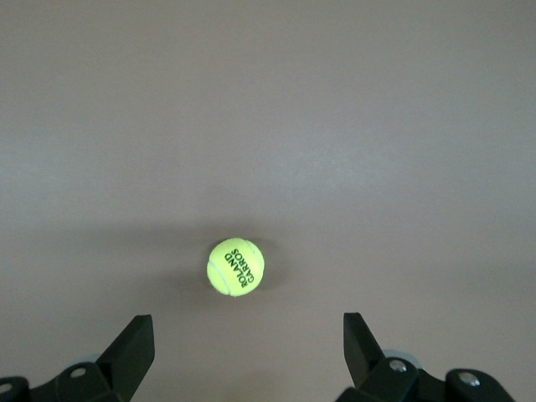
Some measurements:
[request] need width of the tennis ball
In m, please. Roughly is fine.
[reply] 0.06 m
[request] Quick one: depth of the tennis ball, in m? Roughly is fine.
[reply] 0.36 m
